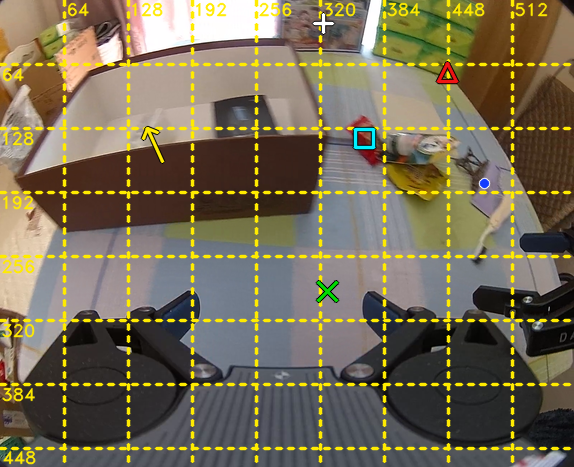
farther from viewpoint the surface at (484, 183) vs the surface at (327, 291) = surface at (484, 183)
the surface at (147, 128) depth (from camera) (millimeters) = 302
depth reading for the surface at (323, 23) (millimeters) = 479
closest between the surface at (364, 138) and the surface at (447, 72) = surface at (364, 138)
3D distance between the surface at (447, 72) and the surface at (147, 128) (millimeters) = 717
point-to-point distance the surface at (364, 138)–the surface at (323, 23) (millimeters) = 373
